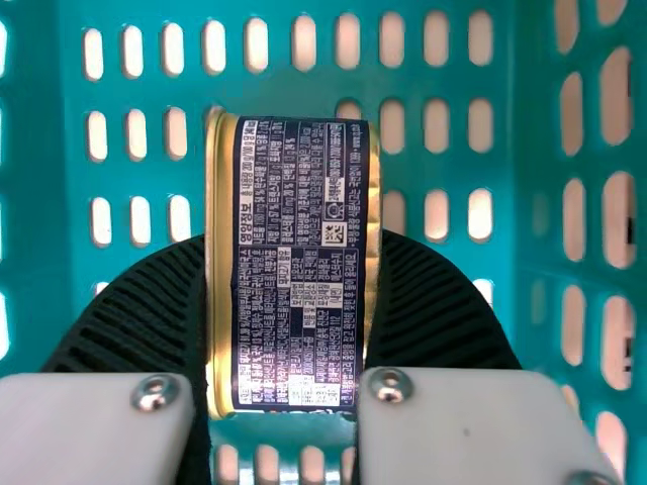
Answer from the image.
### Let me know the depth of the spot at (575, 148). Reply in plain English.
About 12.9 cm from the camera.

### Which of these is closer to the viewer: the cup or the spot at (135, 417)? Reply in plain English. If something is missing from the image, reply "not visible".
not visible

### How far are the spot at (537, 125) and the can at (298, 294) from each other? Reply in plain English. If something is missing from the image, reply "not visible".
Close to 11.3 cm.

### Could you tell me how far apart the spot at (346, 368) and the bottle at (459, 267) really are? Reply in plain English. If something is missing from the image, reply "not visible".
not visible

